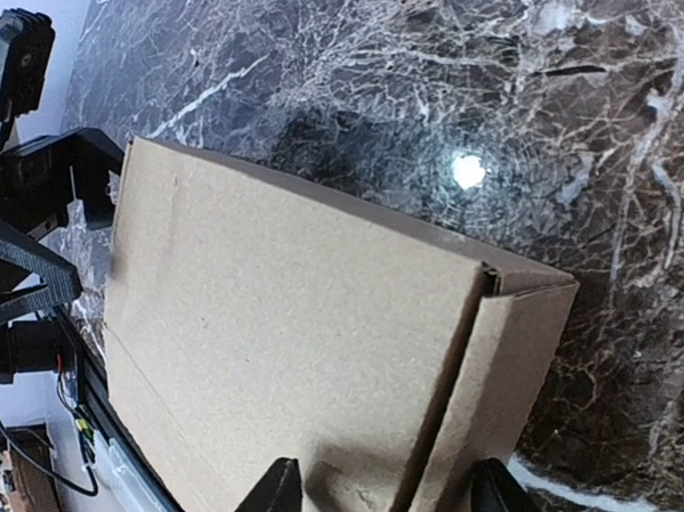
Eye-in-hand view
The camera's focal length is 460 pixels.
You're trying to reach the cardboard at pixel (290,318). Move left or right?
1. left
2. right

1

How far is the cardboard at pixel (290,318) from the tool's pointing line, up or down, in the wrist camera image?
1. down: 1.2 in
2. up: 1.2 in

2

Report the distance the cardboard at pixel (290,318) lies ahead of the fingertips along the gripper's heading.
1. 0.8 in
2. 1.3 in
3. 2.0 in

1

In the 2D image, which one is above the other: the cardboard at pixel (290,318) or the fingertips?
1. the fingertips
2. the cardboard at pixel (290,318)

2

